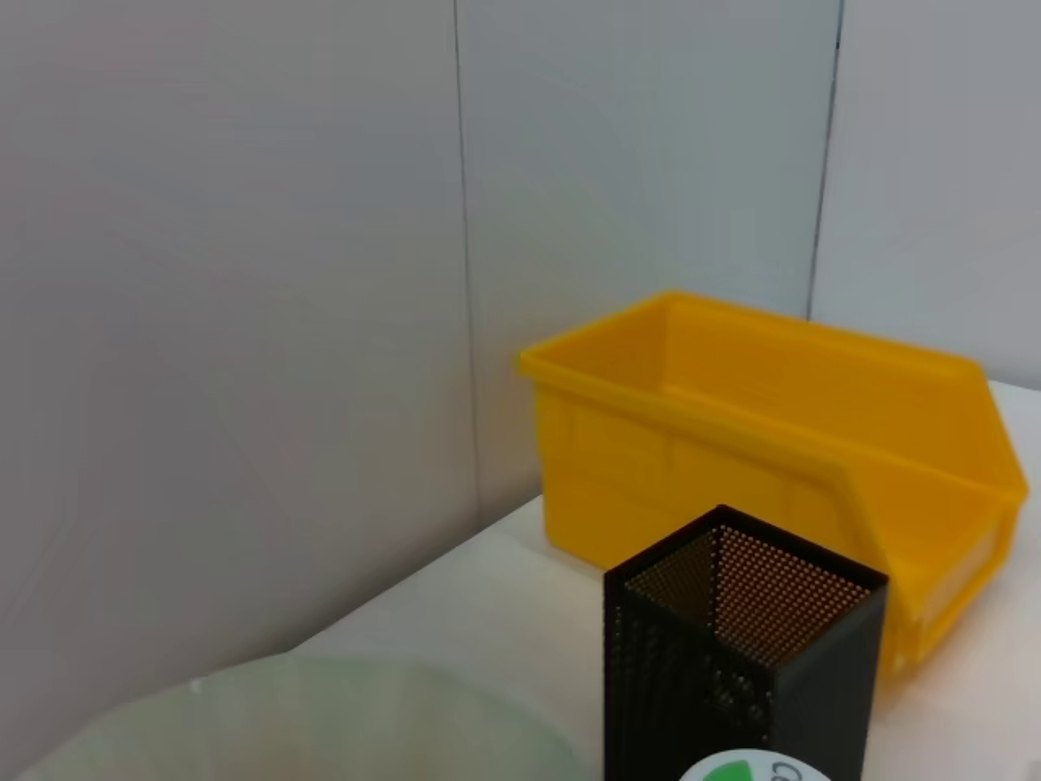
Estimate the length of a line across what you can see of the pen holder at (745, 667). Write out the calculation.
Actual size ≈ 9.5 cm
Opposite edges: (604, 643), (879, 643)
Size in the image = 879 - 604 = 275 px
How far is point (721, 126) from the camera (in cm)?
68.4
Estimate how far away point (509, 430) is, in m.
0.603
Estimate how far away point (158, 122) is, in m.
0.392
